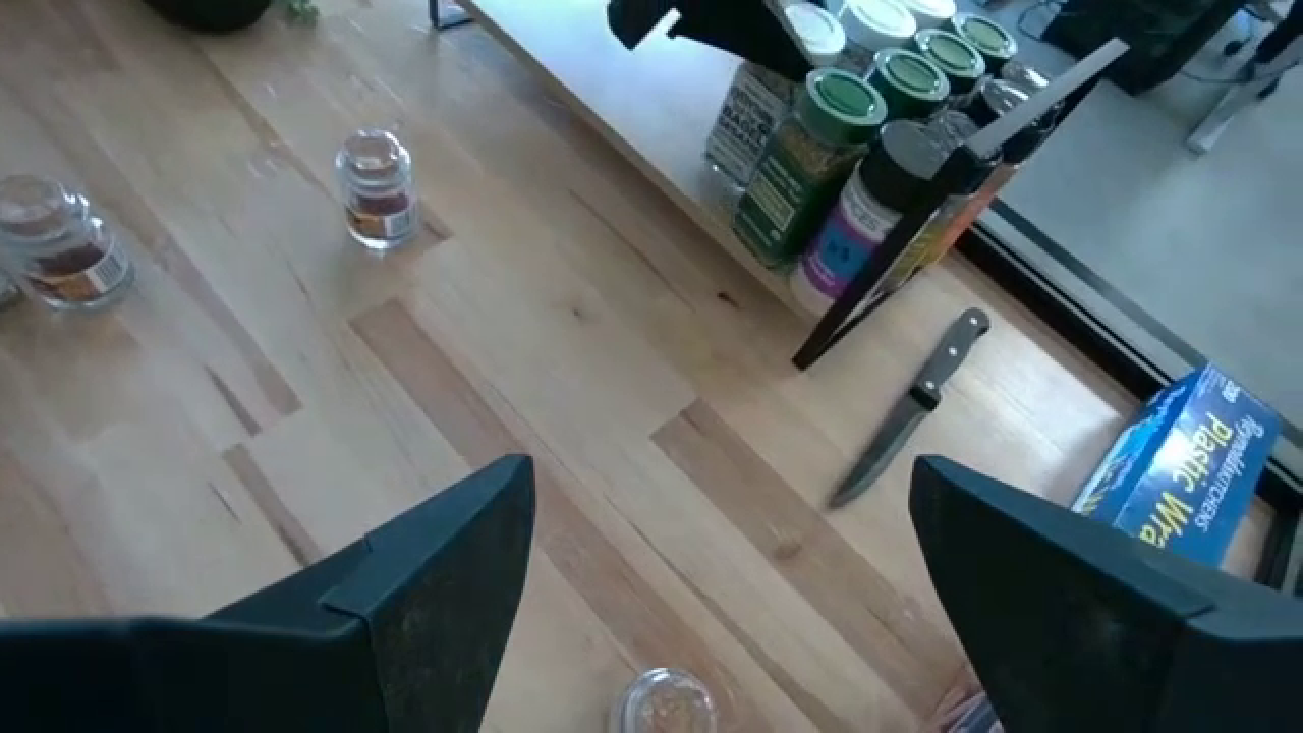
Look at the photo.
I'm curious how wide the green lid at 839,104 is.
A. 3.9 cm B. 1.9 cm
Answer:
A
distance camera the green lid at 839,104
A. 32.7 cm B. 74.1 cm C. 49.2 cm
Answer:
A
